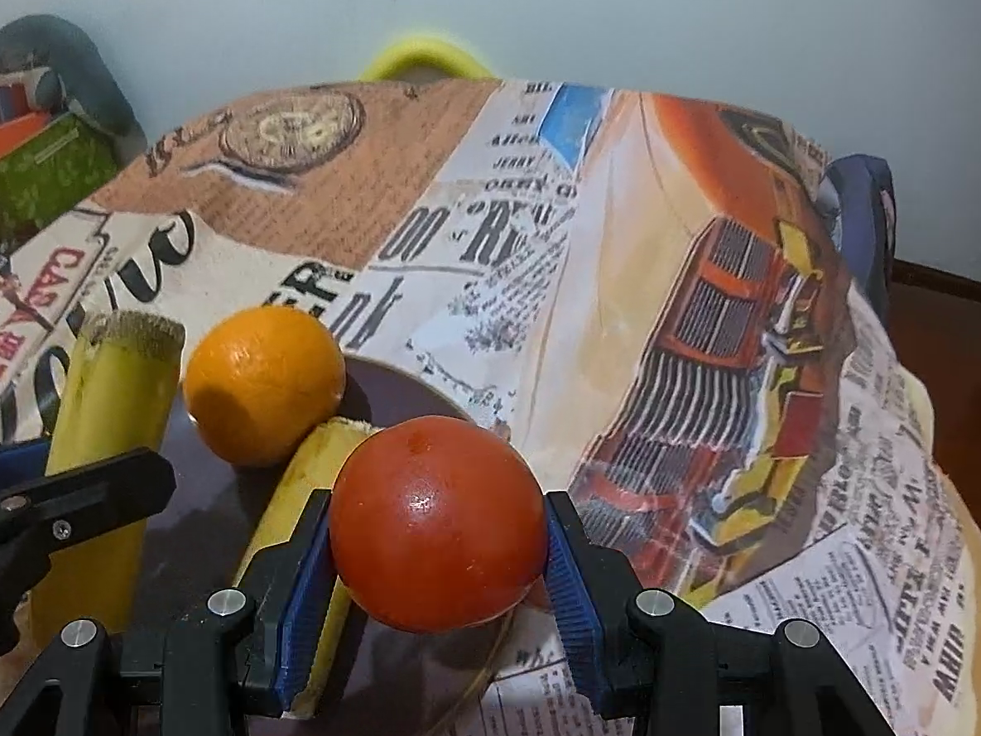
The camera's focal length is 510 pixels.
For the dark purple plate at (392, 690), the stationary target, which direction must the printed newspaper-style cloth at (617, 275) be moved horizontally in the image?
left
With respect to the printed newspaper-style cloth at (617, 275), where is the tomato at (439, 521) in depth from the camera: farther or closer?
closer
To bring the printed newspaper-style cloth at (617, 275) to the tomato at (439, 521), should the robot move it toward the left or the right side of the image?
left
